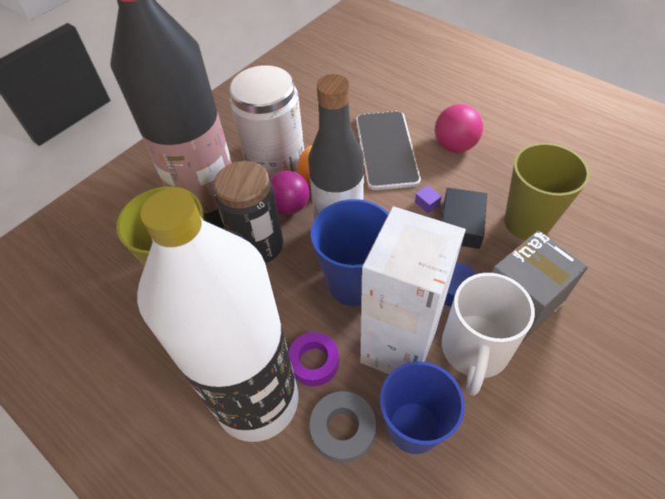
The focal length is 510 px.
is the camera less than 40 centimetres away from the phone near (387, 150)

No.

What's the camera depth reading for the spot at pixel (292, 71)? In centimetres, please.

86.0 centimetres.

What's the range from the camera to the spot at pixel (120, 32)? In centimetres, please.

46.1 centimetres.

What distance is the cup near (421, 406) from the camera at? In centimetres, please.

51.9 centimetres.

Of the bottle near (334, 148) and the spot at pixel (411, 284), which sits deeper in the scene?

The bottle near (334, 148).

